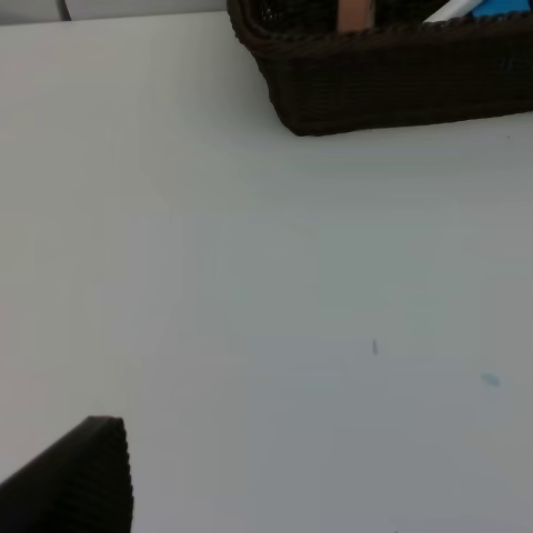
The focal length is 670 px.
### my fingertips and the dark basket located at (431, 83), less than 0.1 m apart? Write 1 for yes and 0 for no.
0

